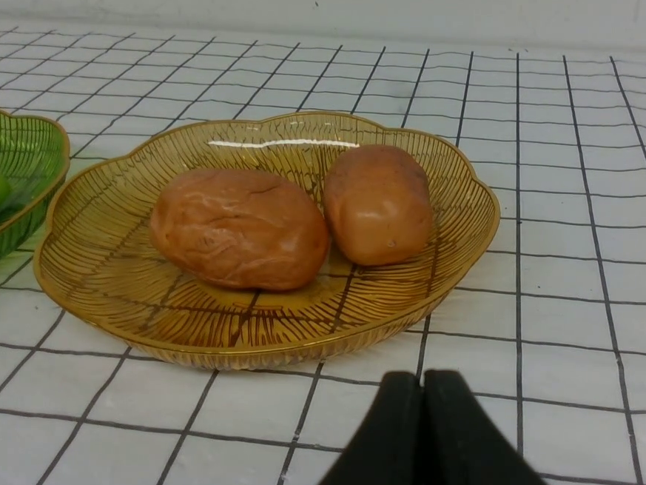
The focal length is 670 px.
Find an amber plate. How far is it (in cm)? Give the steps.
Location: (203, 326)
Opposite edges: (34, 265), (499, 218)
Size in the image = sqrt((499 - 34)^2 + (265 - 218)^2) = 467 px
True size: about 24.1 cm
Depth = focal length * true size / size in the image = 670 * 24.1 / 467 = 34.6 cm
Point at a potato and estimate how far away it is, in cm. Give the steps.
Location: (240, 232)
Opposite edges: (149, 224), (329, 234)
Size in the image = sqrt((329 - 149)^2 + (234 - 224)^2) = 180 px
True size: about 9.2 cm
Depth = focal length * true size / size in the image = 670 * 9.2 / 180 = 34.2 cm
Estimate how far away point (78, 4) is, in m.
0.773
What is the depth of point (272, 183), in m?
0.354
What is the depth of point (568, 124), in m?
0.565
